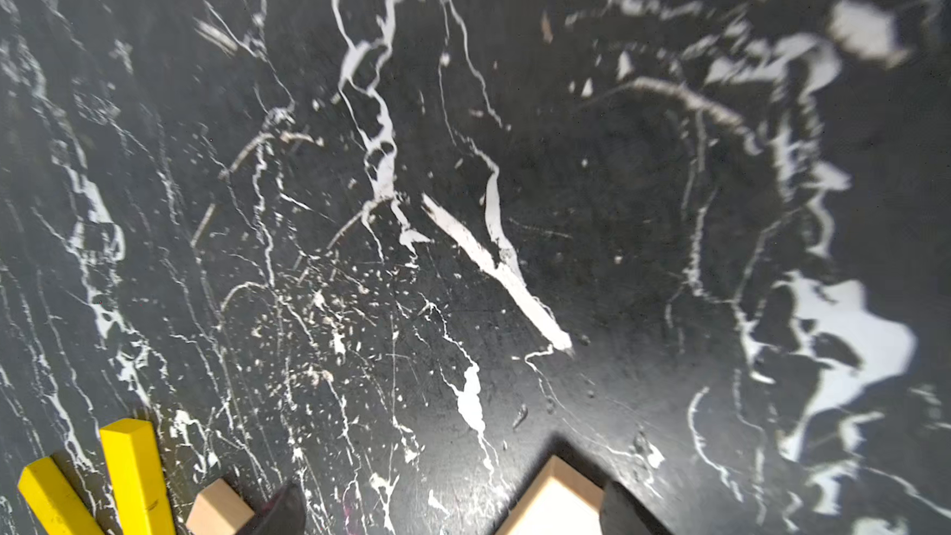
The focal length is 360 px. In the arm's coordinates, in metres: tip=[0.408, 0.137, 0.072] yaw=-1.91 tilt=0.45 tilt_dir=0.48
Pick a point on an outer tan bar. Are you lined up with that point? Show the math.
Outer tan bar: at (540, 532)
Where the gripper would land: (505, 401)
Gap right in the picture ≈ 0.018 m
Gap up in the picture ≈ -0.044 m
Picture right, in the arm's axes = (cos(yaw), sin(yaw)) = (cos(-1.91), sin(-1.91)) = (-0.333, -0.943)
Picture up, in the arm's axes = (-sin(yaw), cos(yaw)) = (0.943, -0.333)
Move = gap right * picture right + gap up * picture up = 0.018 * (-0.333, -0.943) + (-0.044) * (0.943, -0.333) = (-0.047, -0.002) m
New position = tip + move = (0.408, 0.137) + (-0.047, -0.002) = (0.361, 0.135) m
Distance to move = sqrt((-0.047)^2 + (-0.002)^2) = 0.047 m
Lined up (within 0.02 m)? 0.047 >= 0.02, so no
